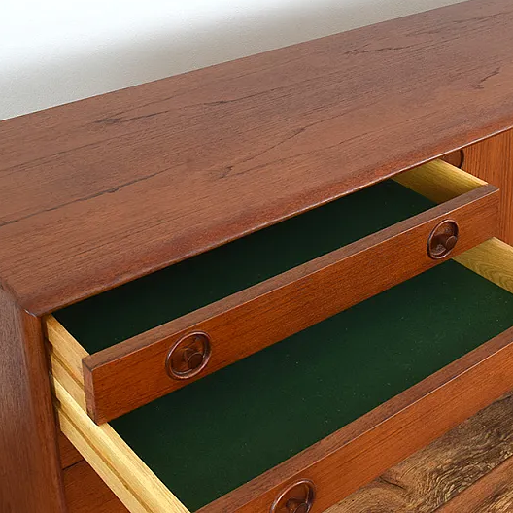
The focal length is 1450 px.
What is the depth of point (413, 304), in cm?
185.2
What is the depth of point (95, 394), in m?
1.474
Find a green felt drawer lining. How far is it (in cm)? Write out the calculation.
Pixel: (239, 265)
Opposite edges: (71, 332), (418, 194)
Span in the image = sqrt((418 - 71)**2 + (332 - 194)**2) = 373 px
Actual span ~ 46.2 cm
Depth = focal length * actual span / span in the image = 1450 * 46.2 / 373 = 179.6 cm
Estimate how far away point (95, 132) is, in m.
1.842
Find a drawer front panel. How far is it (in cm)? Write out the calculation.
Pixel: (286, 296)
Opposite edges: (85, 393), (495, 199)
Span in the image = sqrt((495 - 85)**2 + (393 - 199)**2) = 454 px
Actual span ~ 50.4 cm
Depth = focal length * actual span / span in the image = 1450 * 50.4 / 454 = 161.0 cm
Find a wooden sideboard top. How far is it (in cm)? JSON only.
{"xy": [316, 121], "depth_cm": 188.3}
